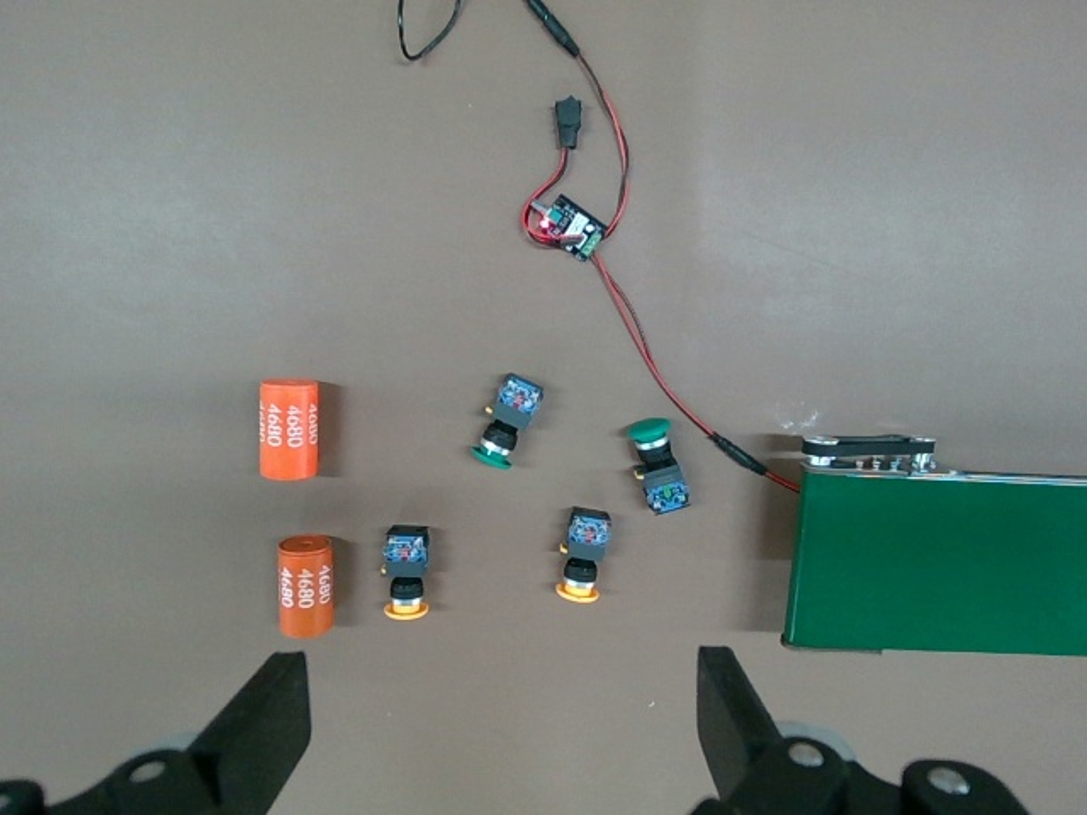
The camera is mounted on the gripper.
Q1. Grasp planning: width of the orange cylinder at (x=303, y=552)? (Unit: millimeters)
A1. 43 mm

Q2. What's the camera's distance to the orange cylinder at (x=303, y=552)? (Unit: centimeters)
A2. 56.4 cm

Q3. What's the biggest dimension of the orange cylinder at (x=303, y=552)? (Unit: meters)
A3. 0.088 m

